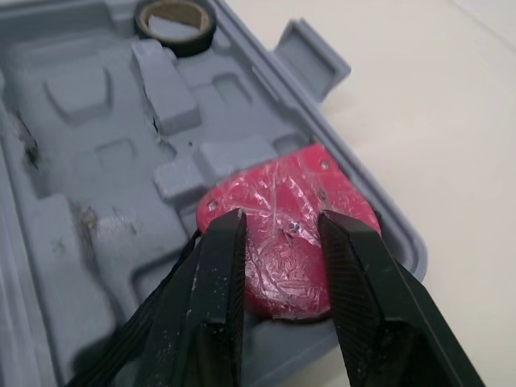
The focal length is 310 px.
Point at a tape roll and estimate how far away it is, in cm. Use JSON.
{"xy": [196, 14], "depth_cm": 17.1}
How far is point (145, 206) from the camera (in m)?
0.117
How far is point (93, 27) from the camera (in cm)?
16.3
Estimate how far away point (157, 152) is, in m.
0.131
